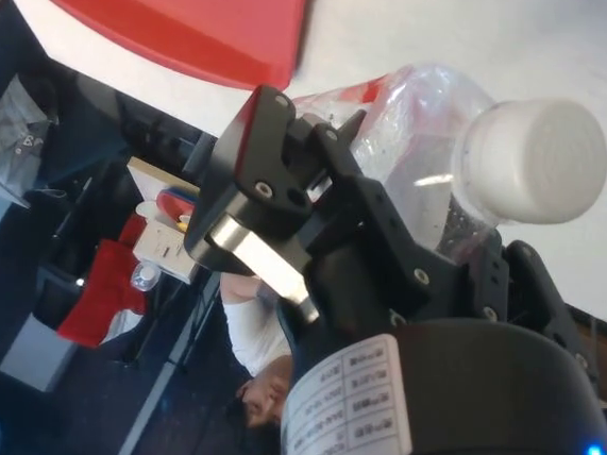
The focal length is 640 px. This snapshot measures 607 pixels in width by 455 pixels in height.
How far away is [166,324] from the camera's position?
462.7cm

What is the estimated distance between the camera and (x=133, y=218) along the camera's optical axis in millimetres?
2596

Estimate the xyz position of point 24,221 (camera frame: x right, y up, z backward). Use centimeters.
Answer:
(-197.1, 4.1, -461.6)

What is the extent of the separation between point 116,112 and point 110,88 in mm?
78

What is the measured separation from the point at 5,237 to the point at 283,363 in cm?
342.5

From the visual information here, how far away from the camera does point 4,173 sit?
1973 millimetres

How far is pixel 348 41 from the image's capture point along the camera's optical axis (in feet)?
1.438

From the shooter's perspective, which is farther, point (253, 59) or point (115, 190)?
point (115, 190)

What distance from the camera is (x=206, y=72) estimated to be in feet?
1.708

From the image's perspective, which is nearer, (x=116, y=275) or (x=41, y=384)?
(x=116, y=275)

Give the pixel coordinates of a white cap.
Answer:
(537, 162)

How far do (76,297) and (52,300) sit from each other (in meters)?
0.099

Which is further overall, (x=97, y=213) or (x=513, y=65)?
(x=97, y=213)

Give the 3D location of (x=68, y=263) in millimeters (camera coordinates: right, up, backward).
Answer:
(-958, -146, -2652)

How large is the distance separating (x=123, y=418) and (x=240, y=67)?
4.553m

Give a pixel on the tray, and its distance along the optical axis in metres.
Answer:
(198,16), 0.495 metres

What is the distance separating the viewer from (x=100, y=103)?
2176 millimetres

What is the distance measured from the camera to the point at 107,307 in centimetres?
251.3

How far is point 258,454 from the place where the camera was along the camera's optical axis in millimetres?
1610
